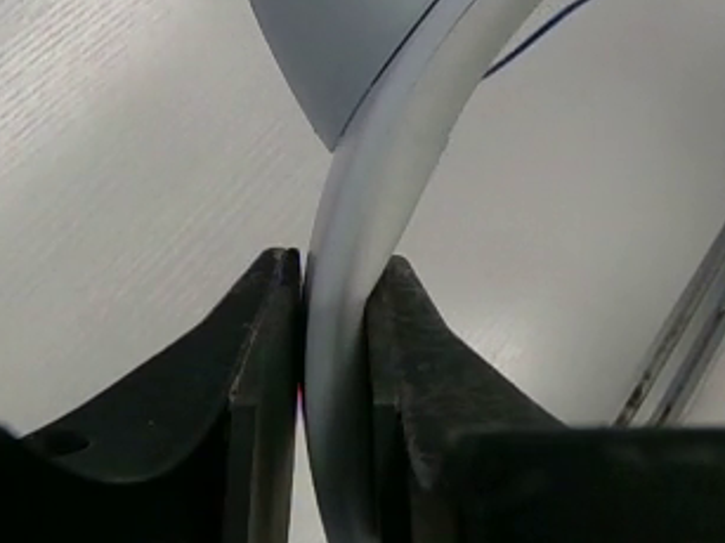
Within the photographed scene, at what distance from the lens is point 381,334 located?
10.9cm

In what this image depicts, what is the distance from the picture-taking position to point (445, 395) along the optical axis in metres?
0.09

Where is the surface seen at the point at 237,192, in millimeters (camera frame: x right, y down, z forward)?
(-57, -36, 420)

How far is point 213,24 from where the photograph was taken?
42.8 centimetres

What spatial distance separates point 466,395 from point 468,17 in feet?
0.16

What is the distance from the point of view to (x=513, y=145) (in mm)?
479

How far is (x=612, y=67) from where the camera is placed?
513 mm

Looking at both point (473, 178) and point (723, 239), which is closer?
point (473, 178)

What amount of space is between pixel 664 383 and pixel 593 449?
483 millimetres

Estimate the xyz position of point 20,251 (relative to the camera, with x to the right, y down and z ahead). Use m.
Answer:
(-0.141, -0.009, 0.382)

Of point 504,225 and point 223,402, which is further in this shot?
point 504,225

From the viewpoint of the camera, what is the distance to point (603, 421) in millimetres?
473

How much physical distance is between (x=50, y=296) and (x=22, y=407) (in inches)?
1.77

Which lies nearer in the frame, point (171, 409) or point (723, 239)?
point (171, 409)

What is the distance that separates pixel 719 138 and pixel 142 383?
19.84 inches

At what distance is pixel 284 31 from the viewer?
13.2 centimetres

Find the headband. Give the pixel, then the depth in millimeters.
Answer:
(423,112), 117 millimeters

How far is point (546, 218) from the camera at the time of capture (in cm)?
48.0
